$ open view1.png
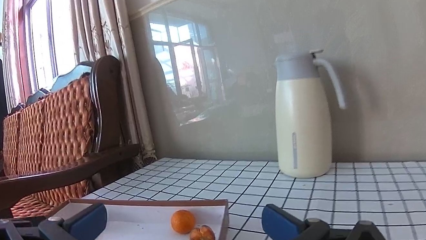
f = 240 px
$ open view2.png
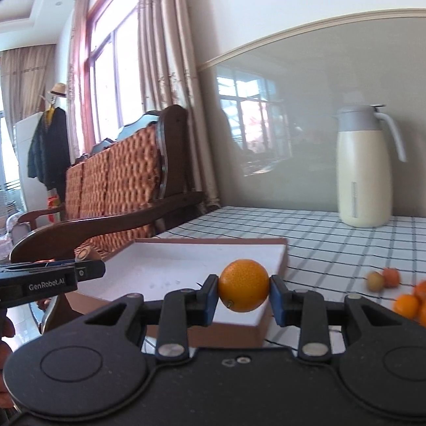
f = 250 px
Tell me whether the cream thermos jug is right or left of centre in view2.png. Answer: right
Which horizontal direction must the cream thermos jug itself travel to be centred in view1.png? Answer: left
